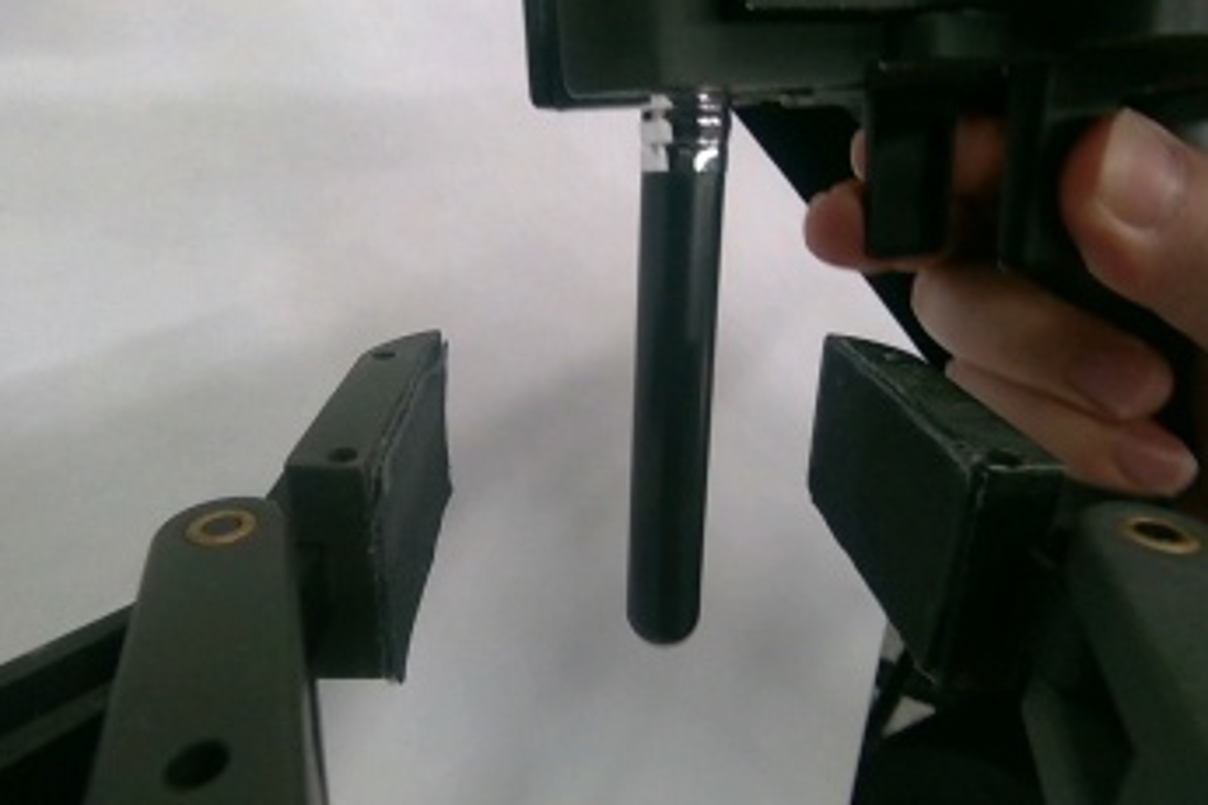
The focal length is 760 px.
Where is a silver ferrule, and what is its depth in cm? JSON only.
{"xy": [688, 117], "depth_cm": 9.8}
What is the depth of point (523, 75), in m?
0.299
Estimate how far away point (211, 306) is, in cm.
15.8
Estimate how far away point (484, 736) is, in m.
0.150
